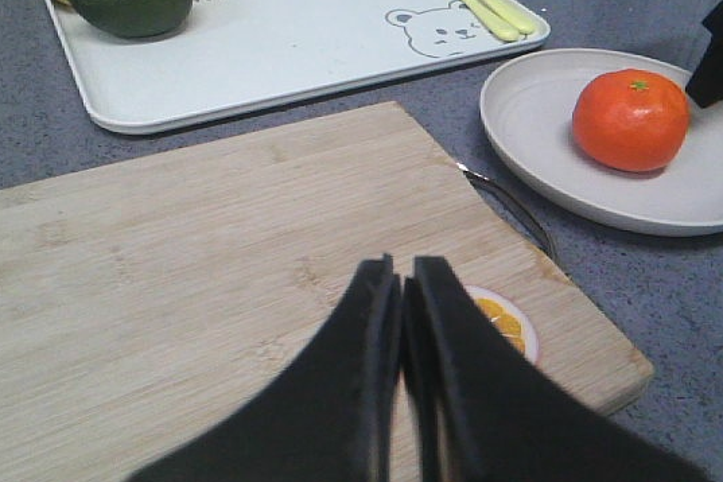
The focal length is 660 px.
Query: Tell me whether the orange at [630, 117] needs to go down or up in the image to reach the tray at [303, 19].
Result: up
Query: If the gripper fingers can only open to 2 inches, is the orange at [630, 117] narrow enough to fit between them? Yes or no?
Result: no
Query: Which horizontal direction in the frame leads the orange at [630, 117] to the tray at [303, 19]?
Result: left
